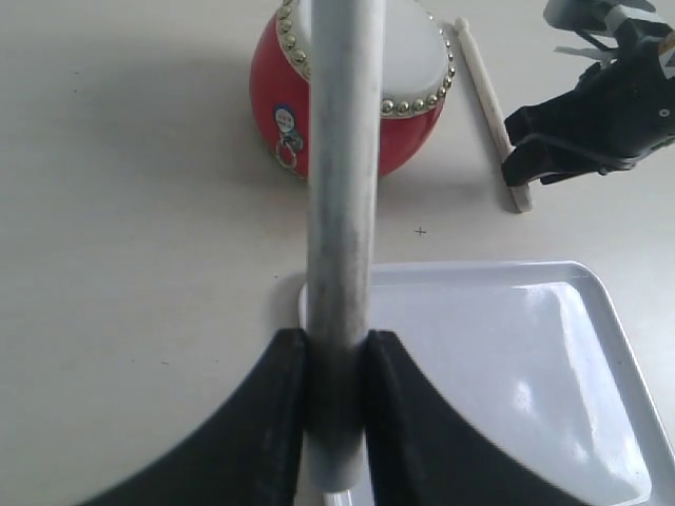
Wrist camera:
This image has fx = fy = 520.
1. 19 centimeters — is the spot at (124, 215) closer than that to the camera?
No
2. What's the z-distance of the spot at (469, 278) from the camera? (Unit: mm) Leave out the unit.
398
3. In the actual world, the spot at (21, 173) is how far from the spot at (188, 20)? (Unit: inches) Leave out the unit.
7.5
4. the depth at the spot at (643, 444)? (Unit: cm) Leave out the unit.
37.6
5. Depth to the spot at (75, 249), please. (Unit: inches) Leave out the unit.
12.5
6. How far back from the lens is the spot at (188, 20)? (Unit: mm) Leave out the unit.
436
